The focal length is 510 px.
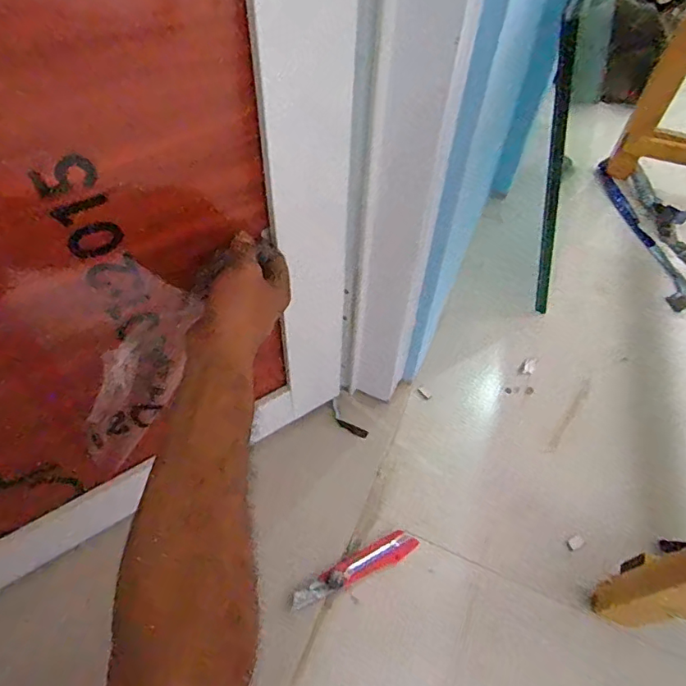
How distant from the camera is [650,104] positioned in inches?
42.08

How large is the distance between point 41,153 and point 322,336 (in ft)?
1.289

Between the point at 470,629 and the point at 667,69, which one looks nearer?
the point at 470,629

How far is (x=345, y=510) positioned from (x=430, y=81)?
552mm

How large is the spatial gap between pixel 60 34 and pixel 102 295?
7.95 inches

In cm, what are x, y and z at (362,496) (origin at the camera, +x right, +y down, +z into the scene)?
(2.8, 21.8, 73.4)

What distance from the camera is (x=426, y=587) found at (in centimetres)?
68.6

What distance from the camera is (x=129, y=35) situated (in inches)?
12.44

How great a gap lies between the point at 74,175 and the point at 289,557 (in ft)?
1.700

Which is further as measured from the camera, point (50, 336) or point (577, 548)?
point (577, 548)

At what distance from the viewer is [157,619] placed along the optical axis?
1.130ft

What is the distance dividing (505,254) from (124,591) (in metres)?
0.940

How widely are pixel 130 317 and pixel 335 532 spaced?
406 mm

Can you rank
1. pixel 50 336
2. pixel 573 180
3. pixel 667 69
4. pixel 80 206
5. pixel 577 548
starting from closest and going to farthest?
pixel 80 206, pixel 50 336, pixel 577 548, pixel 667 69, pixel 573 180

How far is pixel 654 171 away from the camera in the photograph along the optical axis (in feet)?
3.859

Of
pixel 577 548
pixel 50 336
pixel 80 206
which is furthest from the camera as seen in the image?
pixel 577 548

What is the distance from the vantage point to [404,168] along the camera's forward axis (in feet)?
1.538

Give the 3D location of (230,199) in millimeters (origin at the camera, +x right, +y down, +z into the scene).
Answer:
(-97, -124, 438)

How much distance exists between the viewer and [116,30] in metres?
0.311

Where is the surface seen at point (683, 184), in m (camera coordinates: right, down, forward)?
(0.775, -0.361, 1.113)

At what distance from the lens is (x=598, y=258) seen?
1012 mm

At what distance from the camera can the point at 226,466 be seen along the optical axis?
38.0 centimetres

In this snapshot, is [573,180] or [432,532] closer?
[432,532]
